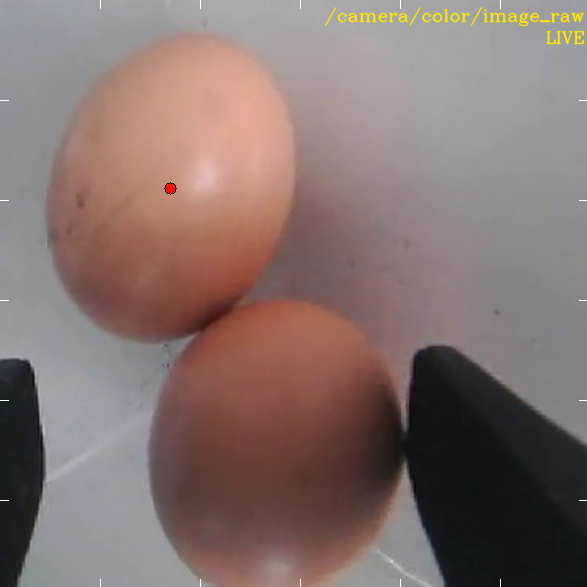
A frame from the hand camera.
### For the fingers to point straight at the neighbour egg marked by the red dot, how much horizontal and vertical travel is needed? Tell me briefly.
0.8cm to the left and 3.3cm up, roughly.

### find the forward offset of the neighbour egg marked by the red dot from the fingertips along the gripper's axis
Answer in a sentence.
I'd say 1.1cm.

